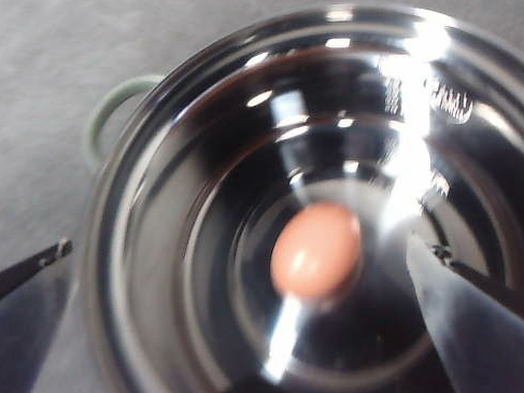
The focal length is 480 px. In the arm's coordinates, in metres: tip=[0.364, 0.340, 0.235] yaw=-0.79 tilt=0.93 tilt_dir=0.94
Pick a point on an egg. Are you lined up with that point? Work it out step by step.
Egg: at (316, 250)
Where the gripper would land if lowered straight down: (307, 359)
Gap right in the image: about 0.013 m
Gap up in the image: about 0.045 m
Image right, in the arm's axes = (cos(yaw), sin(yaw)) = (cos(-0.79), sin(-0.79)) = (0.704, -0.710)
Image up, in the arm's axes = (-sin(yaw), cos(yaw)) = (0.710, 0.704)
Move = gap right * image right + gap up * image up = 0.013 * (0.704, -0.710) + 0.045 * (0.710, 0.704) = (0.041, 0.022) m
New position = tip + move = (0.364, 0.340) + (0.041, 0.022) = (0.405, 0.362) m
Length of the move = sqrt(0.041^2 + 0.022^2) = 0.047 m
Lined up (within 0.02 m)? 0.047 >= 0.02, so no
